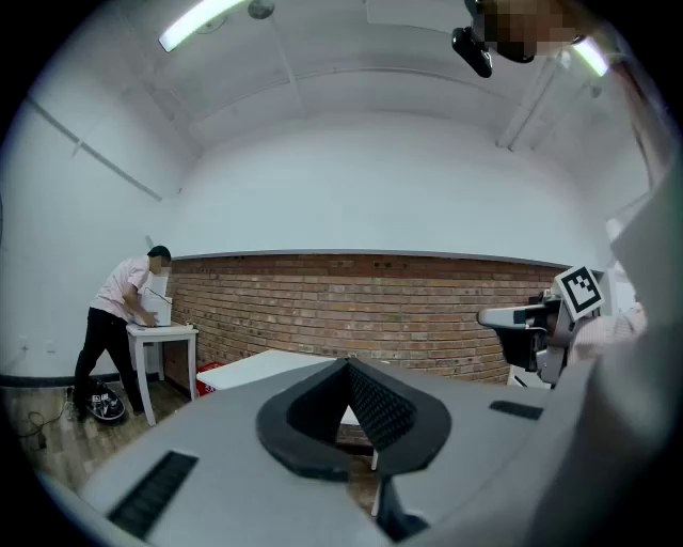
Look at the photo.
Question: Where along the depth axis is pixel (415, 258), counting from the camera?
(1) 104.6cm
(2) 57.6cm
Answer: (1)

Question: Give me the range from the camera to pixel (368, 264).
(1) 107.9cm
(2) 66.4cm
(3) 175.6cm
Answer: (1)

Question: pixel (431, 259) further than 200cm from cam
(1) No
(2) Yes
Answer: (1)

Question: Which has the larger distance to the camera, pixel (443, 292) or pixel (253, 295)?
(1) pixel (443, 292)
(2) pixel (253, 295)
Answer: (2)

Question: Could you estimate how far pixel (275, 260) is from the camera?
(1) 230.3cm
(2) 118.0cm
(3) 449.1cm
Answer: (2)

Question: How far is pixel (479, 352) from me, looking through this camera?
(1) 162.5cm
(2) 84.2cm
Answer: (2)

